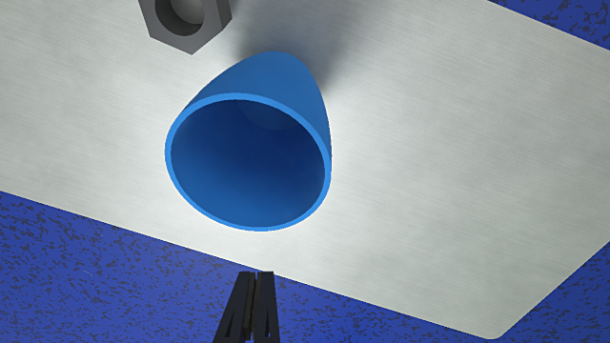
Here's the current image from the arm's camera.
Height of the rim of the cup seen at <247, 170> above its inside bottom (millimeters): 73 mm
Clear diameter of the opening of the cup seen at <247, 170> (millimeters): 66 mm
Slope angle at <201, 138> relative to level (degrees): 83 deg
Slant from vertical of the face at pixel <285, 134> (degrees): 15 deg
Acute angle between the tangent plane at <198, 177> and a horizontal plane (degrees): 86 deg
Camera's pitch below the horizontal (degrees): 54 deg
